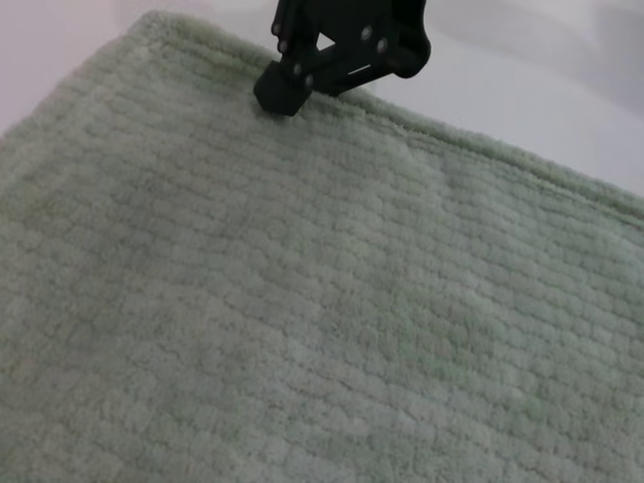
The cloth near <302, 302> is less than 50 cm from camera, true? Yes or no?
yes
